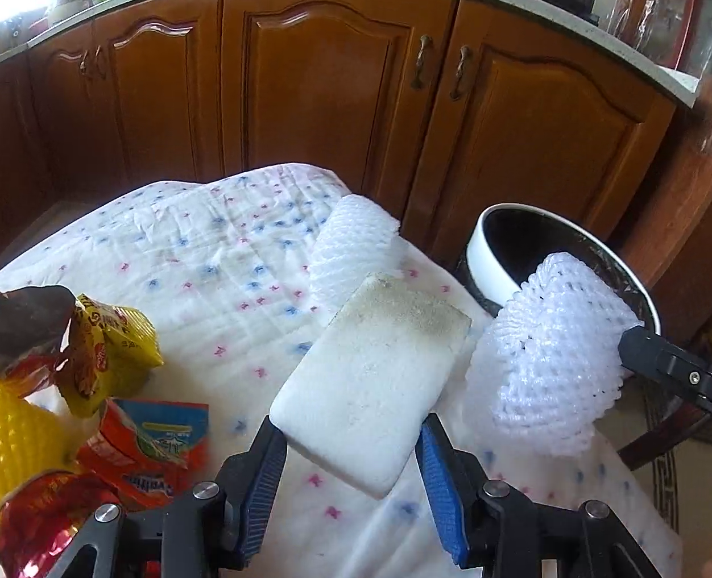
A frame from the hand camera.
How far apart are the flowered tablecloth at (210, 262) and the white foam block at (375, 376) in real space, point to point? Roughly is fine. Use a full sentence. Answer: Going straight from the flowered tablecloth at (210, 262) to the white foam block at (375, 376) covers 0.18 m.
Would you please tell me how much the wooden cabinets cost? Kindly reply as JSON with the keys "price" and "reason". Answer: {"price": null, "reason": "I can't tell what the cabinets cost from a photo."}
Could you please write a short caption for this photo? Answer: A gripper holds a white block above a cloth-covered table strewn with wrappers and foam netting in a kitchen.
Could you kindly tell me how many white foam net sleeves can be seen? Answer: There are two white foam net sleeves in view.
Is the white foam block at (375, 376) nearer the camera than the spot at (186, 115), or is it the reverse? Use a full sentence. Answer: Weighing the white foam block at (375, 376) against the spot at (186, 115) for camera distance, the nearer is the white foam block at (375, 376).
